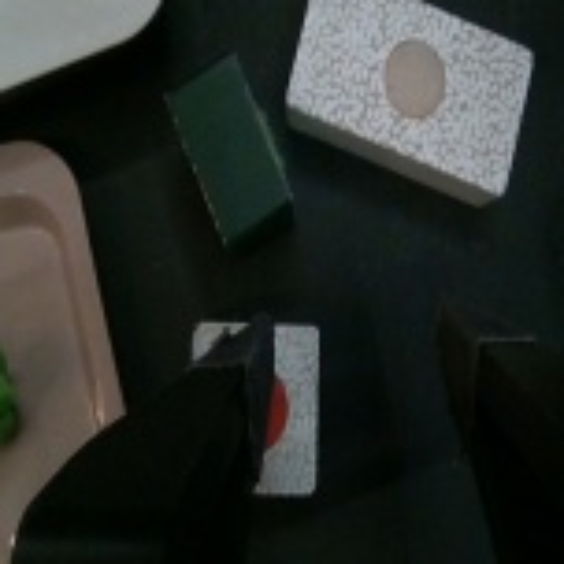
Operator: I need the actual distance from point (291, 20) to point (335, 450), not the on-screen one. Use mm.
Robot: 111
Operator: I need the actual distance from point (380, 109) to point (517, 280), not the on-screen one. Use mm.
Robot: 67
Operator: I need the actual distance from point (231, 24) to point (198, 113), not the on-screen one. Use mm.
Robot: 39
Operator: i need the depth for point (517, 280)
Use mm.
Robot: 198
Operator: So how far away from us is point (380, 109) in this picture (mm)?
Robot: 183
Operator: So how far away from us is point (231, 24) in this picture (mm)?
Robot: 202
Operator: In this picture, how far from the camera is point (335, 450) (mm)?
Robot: 195
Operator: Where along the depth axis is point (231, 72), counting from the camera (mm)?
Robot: 178
